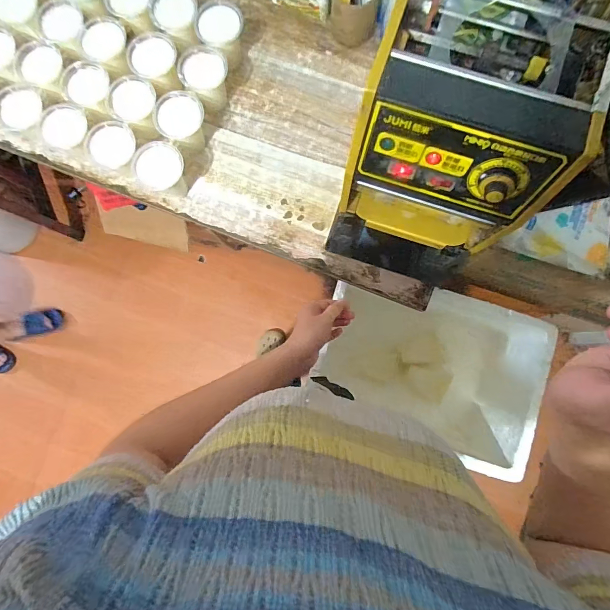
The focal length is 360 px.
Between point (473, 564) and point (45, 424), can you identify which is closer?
point (473, 564)

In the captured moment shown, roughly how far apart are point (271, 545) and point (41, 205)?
1570 millimetres

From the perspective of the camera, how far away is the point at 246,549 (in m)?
0.20

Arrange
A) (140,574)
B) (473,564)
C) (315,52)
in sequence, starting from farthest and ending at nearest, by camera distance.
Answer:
(315,52)
(473,564)
(140,574)

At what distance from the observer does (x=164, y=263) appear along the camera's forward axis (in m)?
1.42

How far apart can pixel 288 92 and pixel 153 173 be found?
33.2cm

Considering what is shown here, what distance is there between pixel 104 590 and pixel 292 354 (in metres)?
0.33

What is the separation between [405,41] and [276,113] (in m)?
0.44

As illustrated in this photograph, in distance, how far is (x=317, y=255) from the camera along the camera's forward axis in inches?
27.85

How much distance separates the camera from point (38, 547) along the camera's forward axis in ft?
0.63

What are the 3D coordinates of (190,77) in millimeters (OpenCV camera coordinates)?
(-212, -421, 671)

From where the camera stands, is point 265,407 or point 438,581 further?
point 265,407

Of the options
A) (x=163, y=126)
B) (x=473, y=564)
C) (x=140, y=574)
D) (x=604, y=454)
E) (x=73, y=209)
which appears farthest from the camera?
(x=73, y=209)

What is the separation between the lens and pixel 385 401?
35.07 inches

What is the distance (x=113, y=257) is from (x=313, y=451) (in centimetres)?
141.1

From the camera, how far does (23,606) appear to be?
160 millimetres

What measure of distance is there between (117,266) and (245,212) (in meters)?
0.93

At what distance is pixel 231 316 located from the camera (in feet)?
4.95

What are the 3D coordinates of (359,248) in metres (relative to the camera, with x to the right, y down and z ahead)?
(0.106, -0.110, 0.708)

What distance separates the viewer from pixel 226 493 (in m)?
0.23

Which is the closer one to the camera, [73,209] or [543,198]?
[543,198]

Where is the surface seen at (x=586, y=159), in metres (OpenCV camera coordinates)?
(0.252, -0.130, 0.325)

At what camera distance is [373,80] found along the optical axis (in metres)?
0.34
